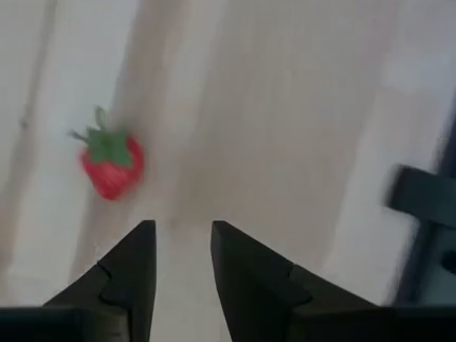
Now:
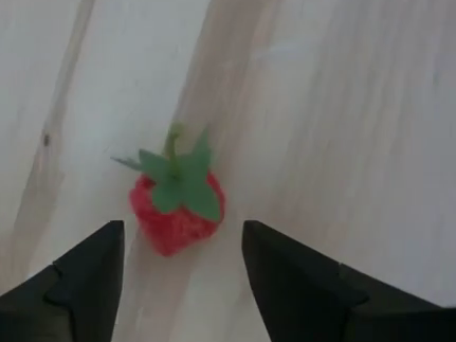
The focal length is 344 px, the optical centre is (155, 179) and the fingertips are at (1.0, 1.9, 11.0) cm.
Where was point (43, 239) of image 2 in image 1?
[26, 194]
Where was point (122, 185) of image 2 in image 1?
[75, 152]
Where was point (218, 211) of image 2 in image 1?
[132, 161]
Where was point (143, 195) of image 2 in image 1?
[88, 157]
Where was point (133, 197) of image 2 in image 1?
[83, 159]
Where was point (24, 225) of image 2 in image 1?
[12, 185]
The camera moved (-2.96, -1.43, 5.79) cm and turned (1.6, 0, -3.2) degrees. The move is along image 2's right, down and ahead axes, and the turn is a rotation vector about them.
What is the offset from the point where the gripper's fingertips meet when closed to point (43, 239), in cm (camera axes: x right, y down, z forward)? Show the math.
Same point in image 1: (26, 194)
Lens distortion: small
Without the rotation = (26, 194) rotated by (-1.6, 0, 3.2) degrees = (25, 196)
Parallax in y = 196 - 239 = -43 px
Pixels from centre = 196 - 179 = 17 px
Depth = (focal length × move down - pixels from centre × move ahead) / parallax = (344 × (-1.43) - 17 × 5.79) / (-43) = (-491.92 - 98.43) / (-43) = -590.35 / (-43) = 13.7 cm
Right of the camera = (x - centre x) × depth / focal length = (43 - 155) × 13.7 / 344 = -4.5 cm
Down from the camera = (y - centre y) × depth / focal length = (239 - 179) × 13.7 / 344 = 2.4 cm
From the fingertips = (right, down, depth) - fingertips = (-4.5, 2.4, 13.7) - (1.0, 1.9, 11.0) = (-5.5, 0.5, 2.7) cm
Is that point where the fingertips would close? no
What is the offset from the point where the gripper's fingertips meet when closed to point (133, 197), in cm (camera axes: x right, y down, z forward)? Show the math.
Same point in image 1: (83, 159)
Lens distortion: small
Without the rotation = (83, 159) rotated by (-1.6, 0, 3.2) degrees = (84, 165)
Parallax in x = 84 - 133 = -49 px
Pixels from centre = 84 - 155 = -71 px
Depth = (focal length × move right - pixels from centre × move ahead) / parallax = (344 × (-2.96) - (-71) × 5.79) / (-49) = (-1018.24 - (-411.09)) / (-49) = -607.15 / (-49) = 12.4 cm
Right of the camera = (x - centre x) × depth / focal length = (133 - 155) × 12.4 / 344 = -0.8 cm
Down from the camera = (y - centre y) × depth / focal length = (197 - 179) × 12.4 / 344 = 0.6 cm
From the fingertips = (right, down, depth) - fingertips = (-0.8, 0.6, 12.4) - (1.0, 1.9, 11.0) = (-1.8, -1.3, 1.4) cm
Is that point where the fingertips would close? no
